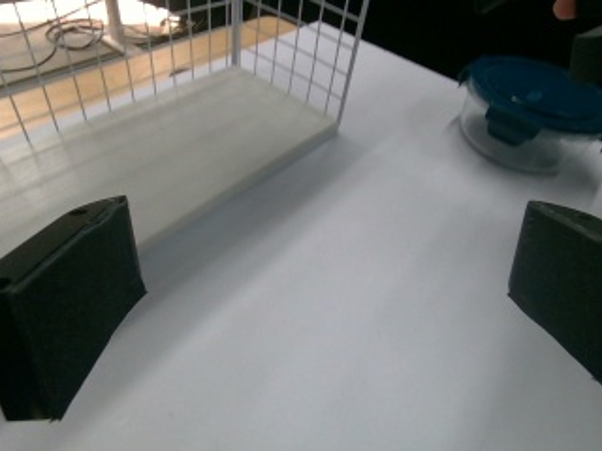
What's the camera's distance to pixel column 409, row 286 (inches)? 12.0 inches
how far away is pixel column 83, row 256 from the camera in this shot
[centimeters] 7.4 centimeters
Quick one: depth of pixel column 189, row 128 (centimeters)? 37.8 centimeters
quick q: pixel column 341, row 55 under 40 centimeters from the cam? No
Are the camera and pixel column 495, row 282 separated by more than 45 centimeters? No
